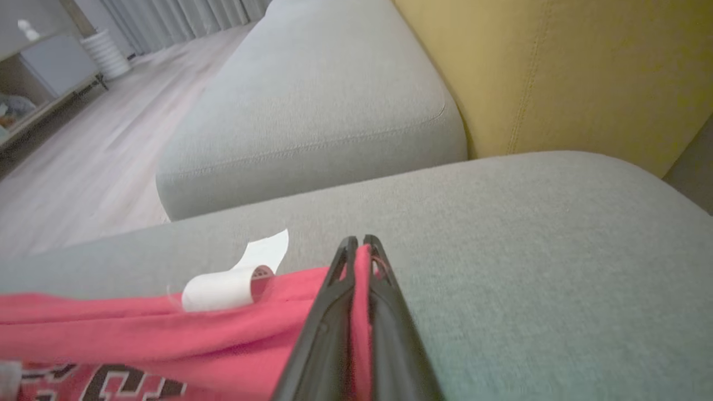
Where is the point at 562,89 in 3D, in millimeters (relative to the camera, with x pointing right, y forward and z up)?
(236, 307, 154)

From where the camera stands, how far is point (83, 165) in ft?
4.43

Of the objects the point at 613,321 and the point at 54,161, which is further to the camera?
the point at 54,161

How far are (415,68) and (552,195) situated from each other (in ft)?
1.23

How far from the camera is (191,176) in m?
0.45

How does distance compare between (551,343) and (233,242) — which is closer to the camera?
(551,343)

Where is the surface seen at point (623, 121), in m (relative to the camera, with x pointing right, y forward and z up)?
(0.332, 0.329, 0.127)

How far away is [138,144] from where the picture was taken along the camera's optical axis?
4.465 feet

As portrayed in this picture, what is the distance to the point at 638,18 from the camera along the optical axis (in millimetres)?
245

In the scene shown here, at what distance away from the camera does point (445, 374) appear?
15.3 centimetres

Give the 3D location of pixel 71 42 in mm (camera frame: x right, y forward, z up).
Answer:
(-2147, 1918, 1366)

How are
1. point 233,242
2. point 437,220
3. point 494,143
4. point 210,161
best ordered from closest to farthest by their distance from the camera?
1. point 437,220
2. point 233,242
3. point 494,143
4. point 210,161

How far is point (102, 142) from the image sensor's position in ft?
4.89

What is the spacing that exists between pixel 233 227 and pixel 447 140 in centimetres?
33.7

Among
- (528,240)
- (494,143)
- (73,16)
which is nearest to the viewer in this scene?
(528,240)

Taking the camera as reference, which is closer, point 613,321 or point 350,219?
point 613,321

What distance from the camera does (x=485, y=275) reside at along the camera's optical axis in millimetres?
190

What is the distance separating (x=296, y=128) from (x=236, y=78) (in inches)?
11.44

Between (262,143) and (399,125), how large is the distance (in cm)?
21.8

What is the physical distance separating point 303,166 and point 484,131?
11.08 inches

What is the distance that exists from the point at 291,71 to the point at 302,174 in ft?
0.86

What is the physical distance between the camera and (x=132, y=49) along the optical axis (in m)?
2.86

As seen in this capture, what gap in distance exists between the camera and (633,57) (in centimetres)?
27.2
